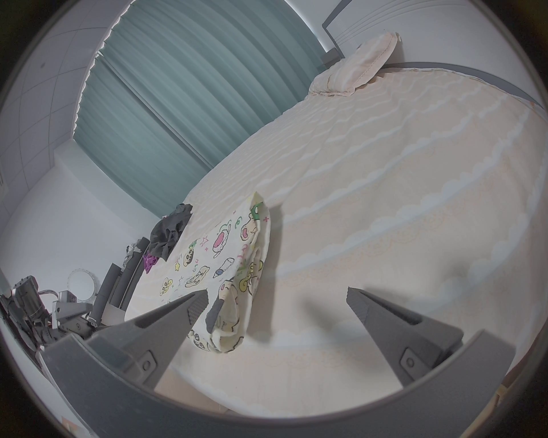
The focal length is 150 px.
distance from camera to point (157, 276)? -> It's roughly 19.6 in from the lens.
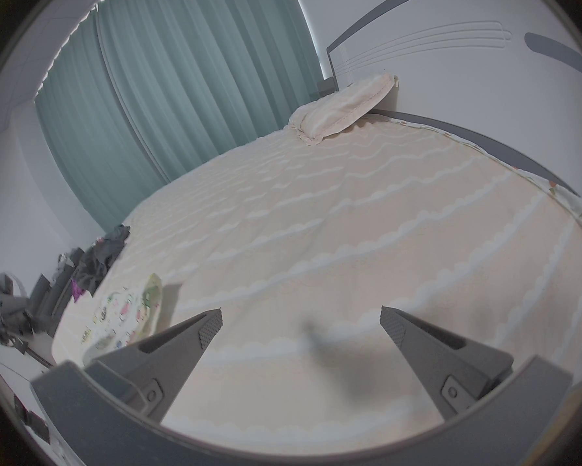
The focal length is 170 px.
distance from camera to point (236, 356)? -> It's roughly 5.6 in from the lens.
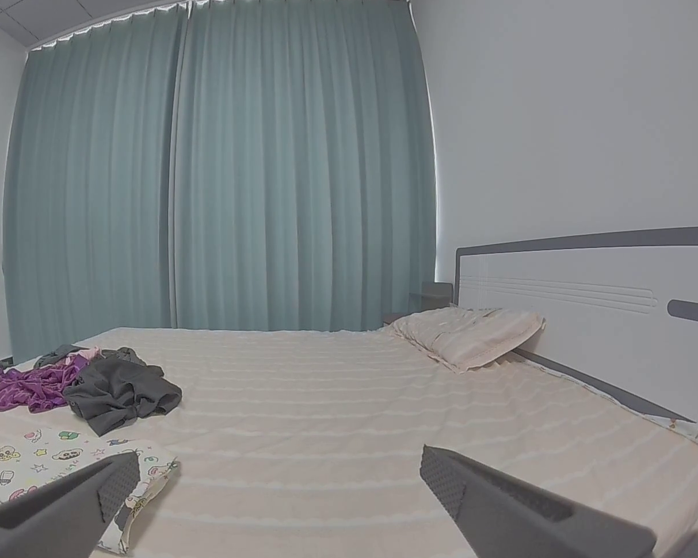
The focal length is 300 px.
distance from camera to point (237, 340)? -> It's roughly 50.7 in from the lens.
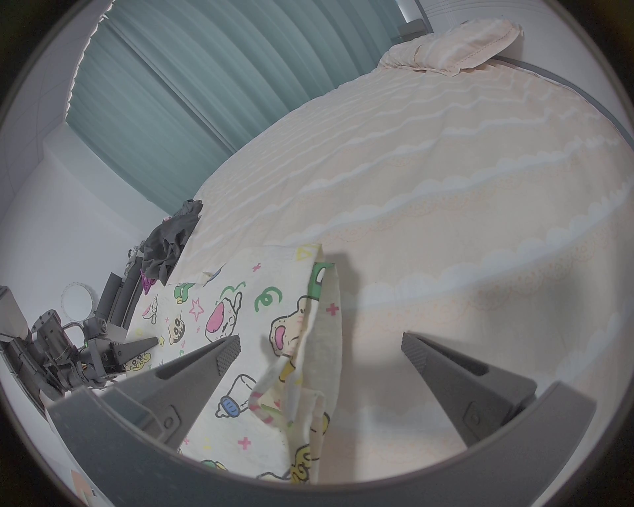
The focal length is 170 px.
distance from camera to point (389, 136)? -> It's roughly 7.6 in from the lens.
